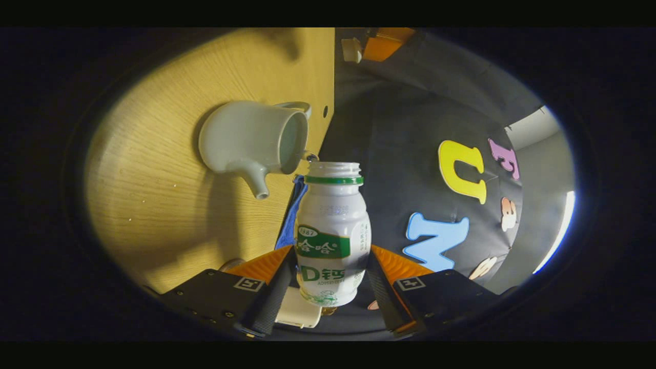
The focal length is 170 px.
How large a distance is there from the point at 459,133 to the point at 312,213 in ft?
2.606

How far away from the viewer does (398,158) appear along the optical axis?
21.19 inches

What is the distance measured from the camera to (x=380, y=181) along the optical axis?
0.532 metres

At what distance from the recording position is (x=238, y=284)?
0.236ft

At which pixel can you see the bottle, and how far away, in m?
(332, 236), 0.107 m

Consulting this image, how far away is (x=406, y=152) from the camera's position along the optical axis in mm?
538

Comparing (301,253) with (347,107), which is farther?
(347,107)

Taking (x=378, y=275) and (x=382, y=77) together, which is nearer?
(x=378, y=275)

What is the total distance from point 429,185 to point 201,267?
63.8 centimetres

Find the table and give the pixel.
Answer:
[154,204]

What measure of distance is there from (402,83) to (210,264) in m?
0.920

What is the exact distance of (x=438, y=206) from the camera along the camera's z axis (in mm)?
490

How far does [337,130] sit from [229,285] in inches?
24.45

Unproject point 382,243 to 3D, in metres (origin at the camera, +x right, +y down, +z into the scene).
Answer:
(0.190, 0.162, 0.522)

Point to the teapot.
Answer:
(251, 141)

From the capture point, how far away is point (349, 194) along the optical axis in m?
0.110

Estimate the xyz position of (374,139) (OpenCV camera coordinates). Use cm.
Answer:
(18.4, -25.6, 56.3)

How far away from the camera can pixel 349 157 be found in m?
0.569

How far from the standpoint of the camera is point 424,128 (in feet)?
1.731
